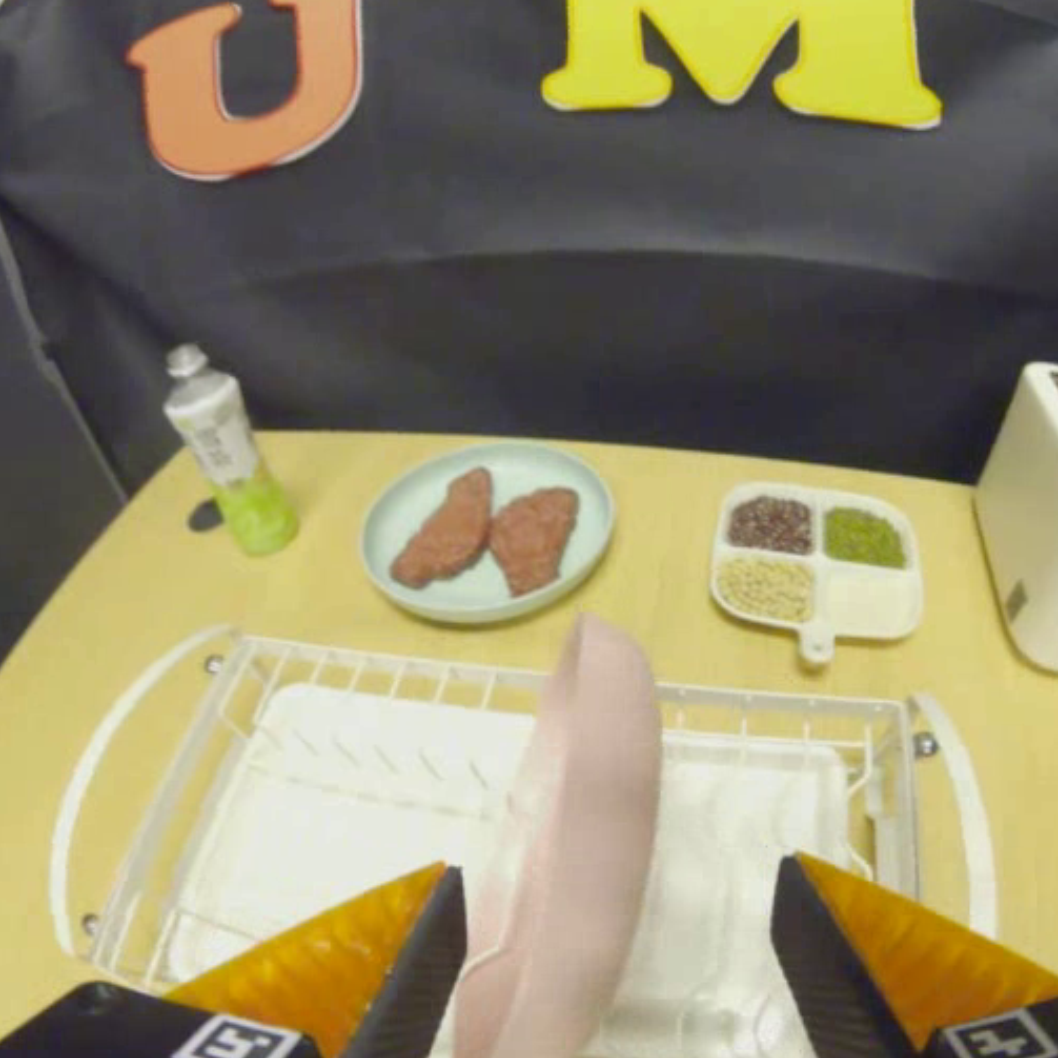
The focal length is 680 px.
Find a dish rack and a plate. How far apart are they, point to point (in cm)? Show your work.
Dish rack: at (341, 766), depth: about 39.0 cm
Plate: at (529, 465), depth: about 58.4 cm
Offset across the image: about 27.6 cm
Depth offset = 58.4 - 39.0 = 19.4 cm
Distance = sqrt(offset across the image^2 + depth offset^2) = sqrt(27.6^2 + 19.4^2) = 33.7 cm
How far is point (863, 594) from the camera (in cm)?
47.6
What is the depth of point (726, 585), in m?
0.482
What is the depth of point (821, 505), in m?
0.542
